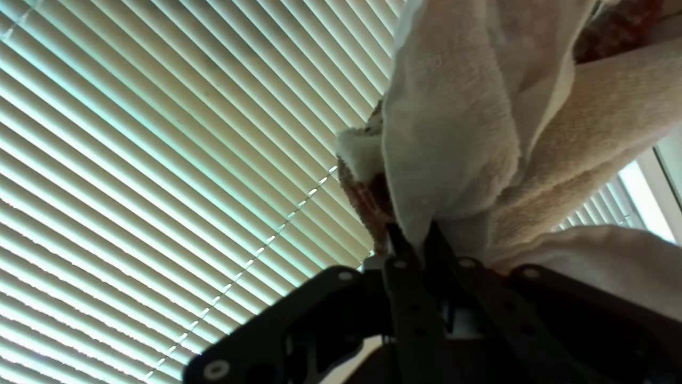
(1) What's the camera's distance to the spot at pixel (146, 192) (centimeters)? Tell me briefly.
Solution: The depth of the spot at pixel (146, 192) is 42.6 cm.
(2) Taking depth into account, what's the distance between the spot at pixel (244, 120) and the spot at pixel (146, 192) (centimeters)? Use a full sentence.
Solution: The direct distance between the spot at pixel (244, 120) and the spot at pixel (146, 192) works out to 13.2 cm.
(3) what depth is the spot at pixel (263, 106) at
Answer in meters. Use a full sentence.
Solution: The distance from the camera to the spot at pixel (263, 106) is 0.452 m.
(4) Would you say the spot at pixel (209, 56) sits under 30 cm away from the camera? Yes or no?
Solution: No
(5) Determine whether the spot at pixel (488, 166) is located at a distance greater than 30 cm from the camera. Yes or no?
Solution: No
